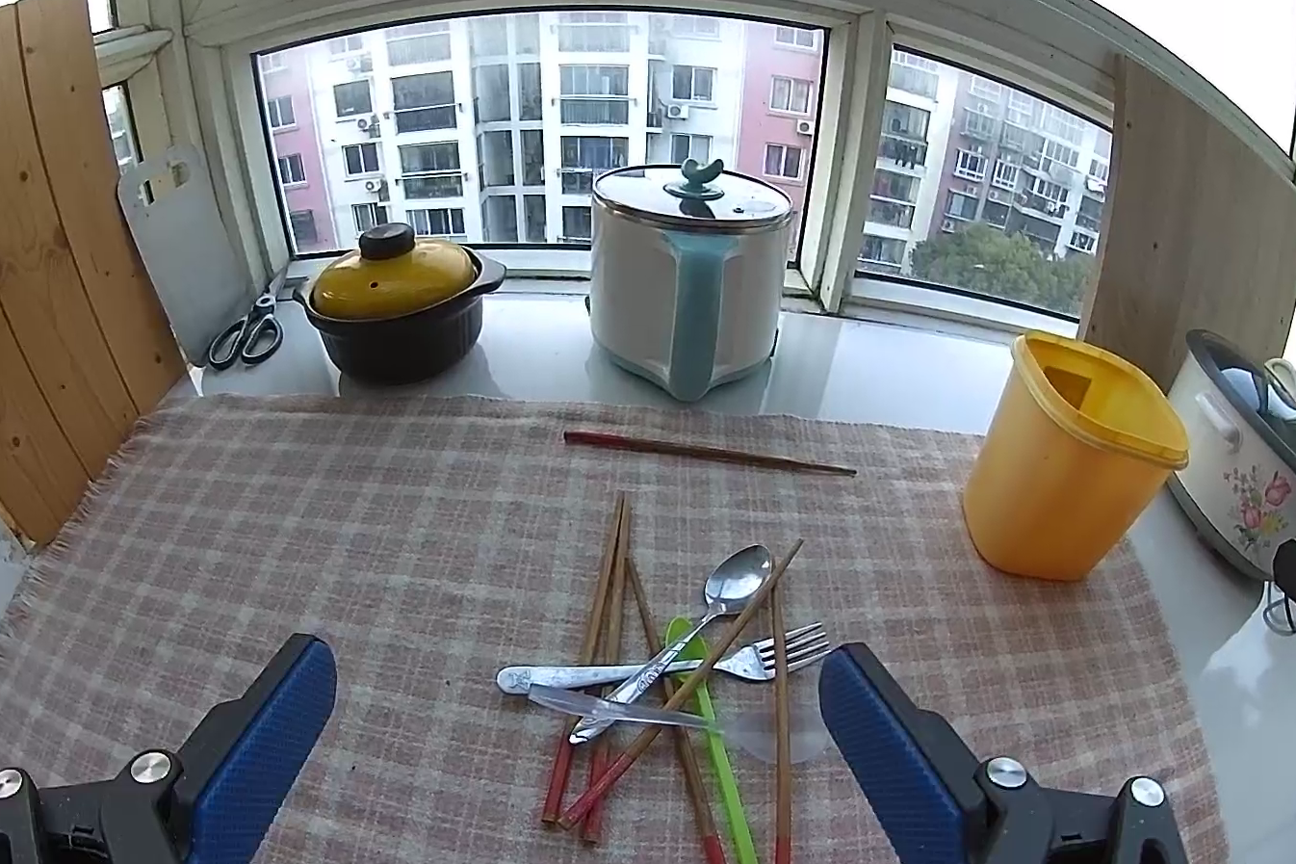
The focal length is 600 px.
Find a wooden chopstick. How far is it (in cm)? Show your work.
Location: (571, 435)
Edge pixels: (563, 435), (855, 469)
Size in the image = sqrt((855 - 563)^2 + (469 - 435)^2) = 294 px
True size ≈ 22.2 cm
Depth = focal length * true size / size in the image = 600 * 22.2 / 294 = 45.3 cm
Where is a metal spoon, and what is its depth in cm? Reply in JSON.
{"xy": [738, 579], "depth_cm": 33.7}
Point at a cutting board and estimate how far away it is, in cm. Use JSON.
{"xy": [196, 274], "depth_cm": 53.3}
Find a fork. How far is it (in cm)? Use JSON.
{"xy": [807, 643], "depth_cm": 31.1}
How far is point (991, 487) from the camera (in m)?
0.333
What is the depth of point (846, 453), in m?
0.426
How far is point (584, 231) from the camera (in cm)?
64.2
